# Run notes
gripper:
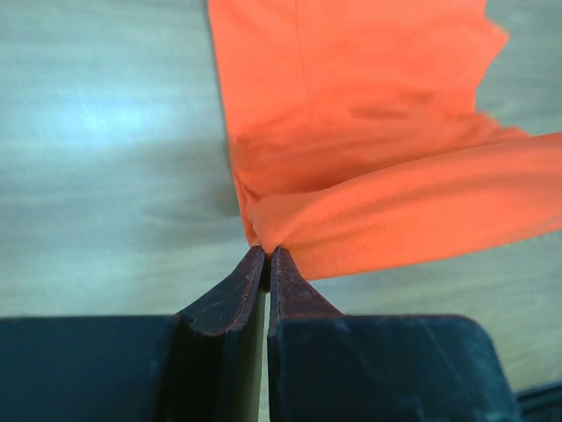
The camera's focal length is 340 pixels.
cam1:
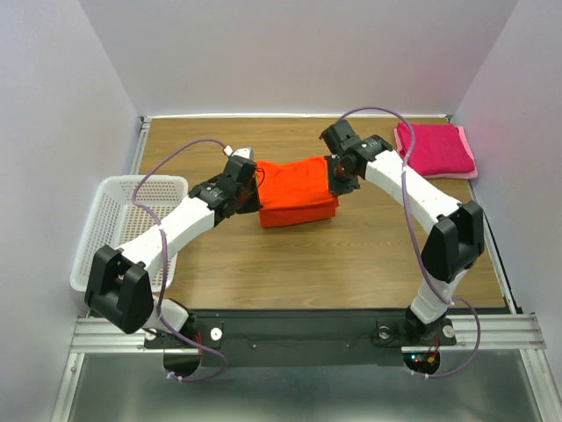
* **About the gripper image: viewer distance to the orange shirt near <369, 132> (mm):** 275
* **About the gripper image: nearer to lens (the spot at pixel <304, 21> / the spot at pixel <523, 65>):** spot at pixel <304, 21>
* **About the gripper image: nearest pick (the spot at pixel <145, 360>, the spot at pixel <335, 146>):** spot at pixel <145, 360>
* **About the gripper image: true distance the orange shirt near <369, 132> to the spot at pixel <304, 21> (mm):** 96
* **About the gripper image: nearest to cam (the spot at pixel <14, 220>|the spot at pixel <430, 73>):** spot at pixel <14, 220>
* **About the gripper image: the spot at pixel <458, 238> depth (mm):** 166
